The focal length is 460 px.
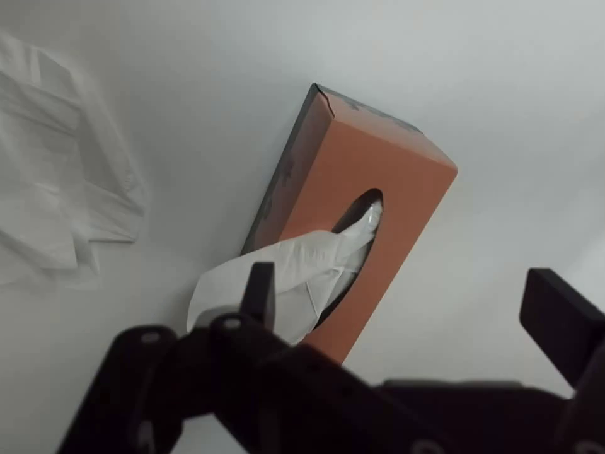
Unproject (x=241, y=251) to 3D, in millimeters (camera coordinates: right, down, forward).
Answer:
(-70, 28, 528)

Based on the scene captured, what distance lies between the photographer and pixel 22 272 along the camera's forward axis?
1.680 feet

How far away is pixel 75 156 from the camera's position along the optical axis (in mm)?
451

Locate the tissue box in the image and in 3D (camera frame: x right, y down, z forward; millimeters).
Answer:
[390,168], at (70, -47, 366)

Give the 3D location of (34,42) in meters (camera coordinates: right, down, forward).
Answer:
(-0.230, -0.159, 0.406)

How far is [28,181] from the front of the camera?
453 millimetres

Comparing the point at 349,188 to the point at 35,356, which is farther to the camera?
the point at 35,356

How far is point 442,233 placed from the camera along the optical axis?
0.547 metres

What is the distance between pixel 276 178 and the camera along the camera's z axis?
467 millimetres

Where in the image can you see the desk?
[539, 82]

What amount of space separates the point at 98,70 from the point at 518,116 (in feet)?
1.375

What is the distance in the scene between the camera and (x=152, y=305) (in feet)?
1.816

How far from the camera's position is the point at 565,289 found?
0.138 metres

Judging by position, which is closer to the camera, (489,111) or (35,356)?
(489,111)

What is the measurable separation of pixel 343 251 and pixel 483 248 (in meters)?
0.263

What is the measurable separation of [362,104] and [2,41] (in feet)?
1.048

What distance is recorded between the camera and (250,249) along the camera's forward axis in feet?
1.561

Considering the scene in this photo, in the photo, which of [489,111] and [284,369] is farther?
[489,111]

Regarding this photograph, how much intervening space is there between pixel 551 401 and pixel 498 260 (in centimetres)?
52.4
